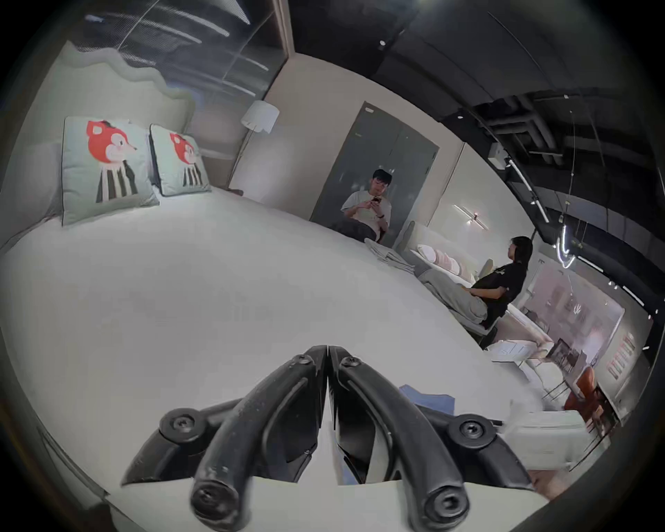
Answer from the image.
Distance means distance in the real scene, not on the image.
Measured point to point, the point at (468, 132) and the point at (481, 207) are 4.9 ft apart.
The picture puts the point at (481, 207) at a depth of 10.0 ft.
From where the picture was taken, the point at (372, 232) is about 6.2 ft away.
The z-distance from the camera to the point at (349, 167) is 8.7 ft.
Between the point at (293, 210) and the point at (258, 356), the one that comes first in depth is the point at (258, 356).
